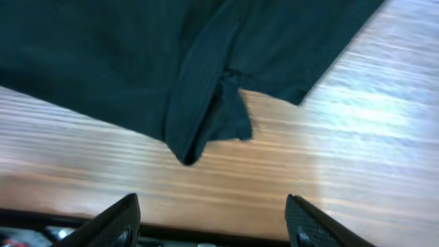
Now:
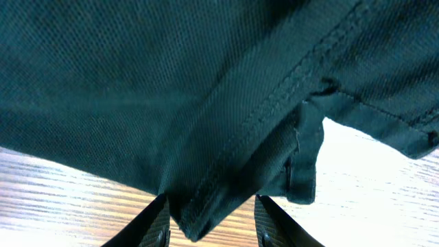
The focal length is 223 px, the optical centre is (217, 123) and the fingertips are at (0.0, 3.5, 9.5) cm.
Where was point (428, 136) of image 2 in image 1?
[297, 91]
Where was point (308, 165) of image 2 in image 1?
[242, 116]
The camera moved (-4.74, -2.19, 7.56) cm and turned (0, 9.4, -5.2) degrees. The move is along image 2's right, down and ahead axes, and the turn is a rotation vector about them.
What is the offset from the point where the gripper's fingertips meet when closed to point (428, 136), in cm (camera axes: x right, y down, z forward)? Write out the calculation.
Same point in image 1: (297, 91)
Lens distortion: small
With the camera's turn undone = (297, 91) rotated by (0, -9.4, 5.2) degrees = (260, 98)
Shift in x = 260 - 428 = -168 px
Pixels from centre = 260 - 217 = 43 px
Depth = (focal length * move right - pixels from centre * move ahead) / shift = (223 * (-4.74) - 43 * 7.56) / (-168) = (-1057.02 - 325.08) / (-168) = -1382.1 / (-168) = 8.2 cm
Right of the camera = (x - centre x) * depth / focal length = (428 - 217) * 8.2 / 223 = 7.8 cm
Down from the camera = (y - centre y) * depth / focal length = (136 - 123) * 8.2 / 223 = 0.5 cm
Offset = (right, down, depth) - fingertips = (7.8, 0.5, 8.2) - (0.0, 3.5, 9.5) = (7.8, -3.0, -1.3) cm
If I closed now, would that point be between the fingertips? no
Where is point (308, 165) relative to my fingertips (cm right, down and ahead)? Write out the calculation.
Same point in image 1: (242, 116)
Lens distortion: small
With the camera's turn undone = (242, 116) rotated by (0, -9.4, 5.2) degrees = (206, 117)
Shift in x = 206 - 308 = -102 px
Pixels from centre = 206 - 217 = -11 px
Depth = (focal length * move right - pixels from centre * move ahead) / shift = (223 * (-4.74) - (-11) * 7.56) / (-102) = (-1057.02 - (-83.16)) / (-102) = -973.86 / (-102) = 9.5 cm
Right of the camera = (x - centre x) * depth / focal length = (308 - 217) * 9.5 / 223 = 3.9 cm
Down from the camera = (y - centre y) * depth / focal length = (165 - 123) * 9.5 / 223 = 1.8 cm
Offset = (right, down, depth) - fingertips = (3.9, 1.8, 9.5) - (0.0, 3.5, 9.5) = (3.9, -1.7, 0.0) cm
If I closed now, would that point be between the fingertips? maybe
